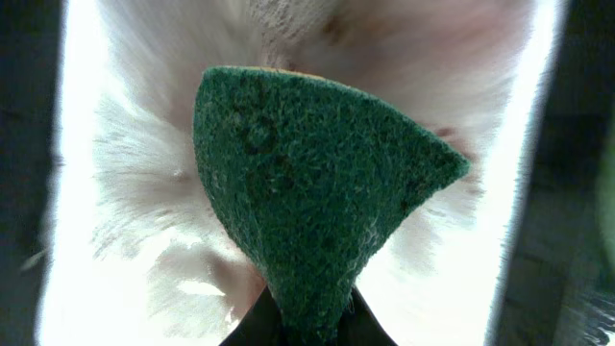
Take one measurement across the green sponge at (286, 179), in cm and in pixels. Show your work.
True size: about 5.8 cm
Opposite edges: (195, 106), (377, 251)
Apparent size = sqrt((377 - 195)^2 + (251 - 106)^2) = 233 px
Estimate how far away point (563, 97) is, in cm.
11.5
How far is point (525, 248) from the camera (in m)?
0.121
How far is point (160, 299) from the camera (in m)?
0.121
